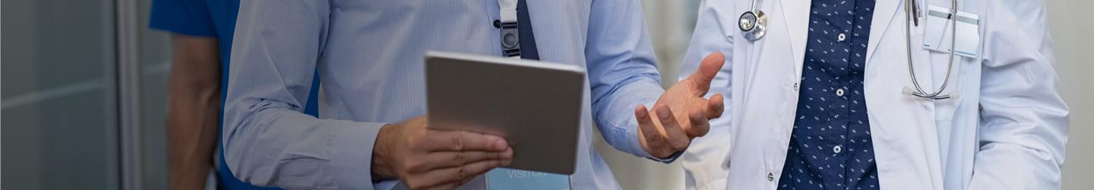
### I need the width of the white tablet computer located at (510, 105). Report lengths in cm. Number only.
15.0

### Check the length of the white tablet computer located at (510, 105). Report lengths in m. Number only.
0.225

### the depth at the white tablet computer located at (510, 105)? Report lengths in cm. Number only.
214.5

